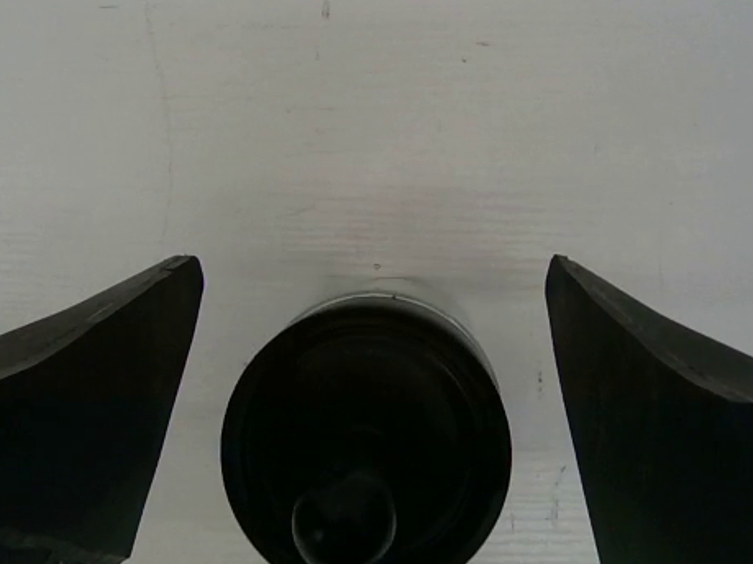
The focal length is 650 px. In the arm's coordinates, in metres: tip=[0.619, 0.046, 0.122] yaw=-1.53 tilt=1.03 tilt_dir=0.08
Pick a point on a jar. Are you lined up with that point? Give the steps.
Jar: at (366, 446)
Going straight down, the gripper lands at: (395, 280)
Offset right in the picture ≈ 0.002 m
Offset up in the picture ≈ -0.035 m
Picture right, in the arm's axes = (cos(yaw), sin(yaw)) = (cos(-1.53), sin(-1.53)) = (0.041, -0.999)
Picture up, in the arm's axes = (-sin(yaw), cos(yaw)) = (0.999, 0.041)
Move = offset right × picture right + offset up × picture up = 0.002 × (0.041, -0.999) + (-0.035) × (0.999, 0.041) = (-0.035, -0.003) m
New position = tip + move = (0.619, 0.046) + (-0.035, -0.003) = (0.584, 0.043) m
Length of the move = √((-0.035)² + (-0.003)²) = 0.035 m
Lined up (within 0.02 m)? 0.035 ≥ 0.02, so no
